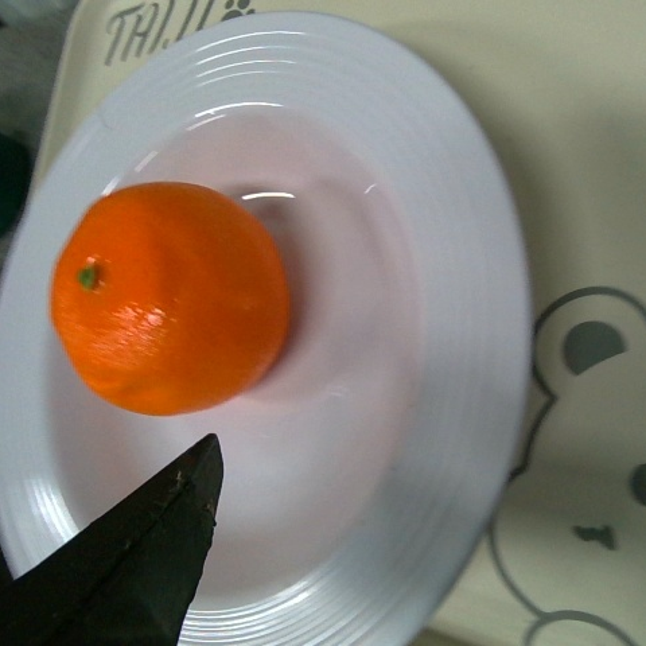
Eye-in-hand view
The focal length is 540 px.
> Give your best guess for how wide the orange located at column 171, row 292 is. In centimetres, please. Reply in plain English.
About 7.0 cm.
> Depth-wise, which is further back, the plate or the orange located at column 171, row 292? Reply in plain English.
The plate lies farther out.
